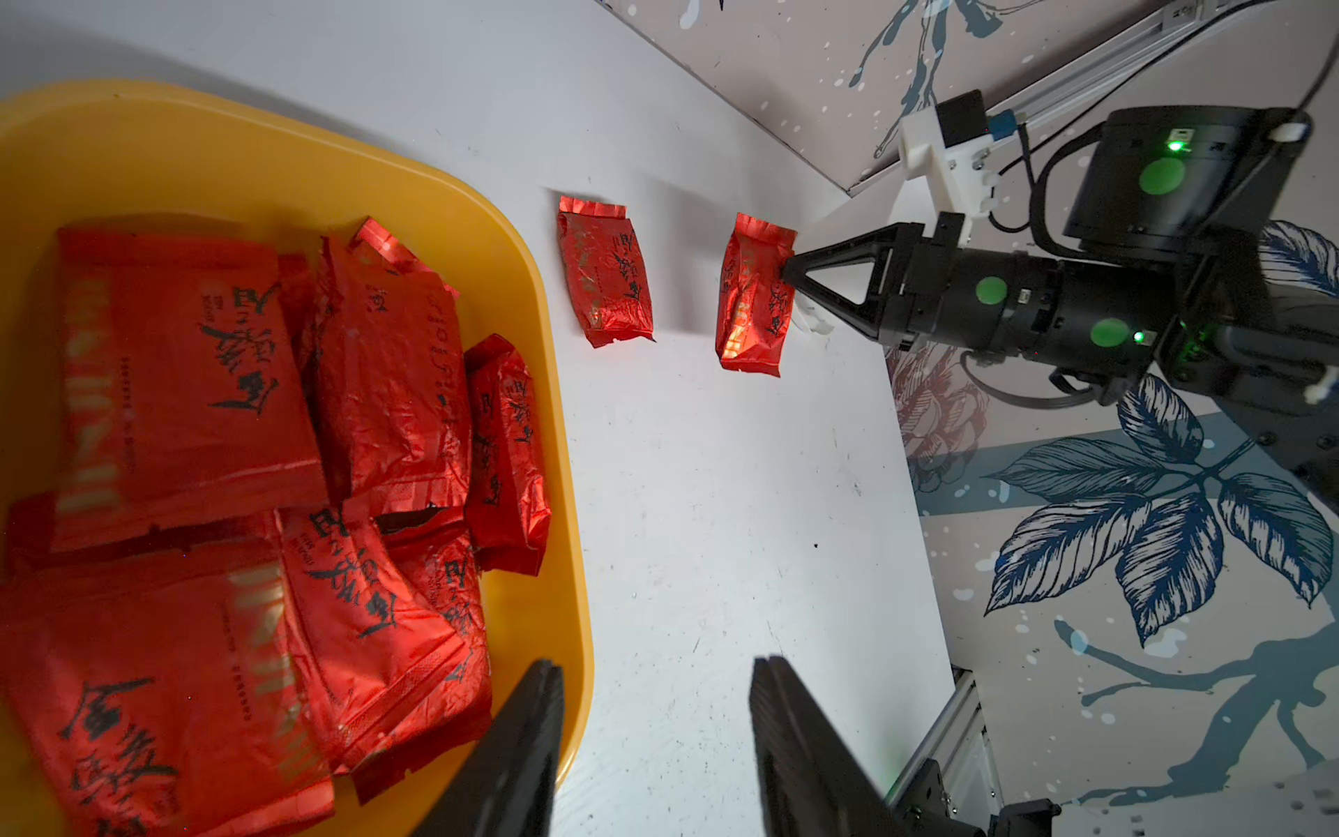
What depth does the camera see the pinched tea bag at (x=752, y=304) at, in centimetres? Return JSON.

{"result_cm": 33.1}

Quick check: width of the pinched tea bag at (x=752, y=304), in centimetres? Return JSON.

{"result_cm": 5.6}

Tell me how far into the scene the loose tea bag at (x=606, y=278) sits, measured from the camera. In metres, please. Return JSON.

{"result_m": 0.315}

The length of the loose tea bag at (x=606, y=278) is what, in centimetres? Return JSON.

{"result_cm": 9.5}

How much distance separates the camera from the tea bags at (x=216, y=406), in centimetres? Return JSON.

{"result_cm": 14.1}

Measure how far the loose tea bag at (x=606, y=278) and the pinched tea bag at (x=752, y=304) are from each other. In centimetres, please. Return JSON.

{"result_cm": 10.3}

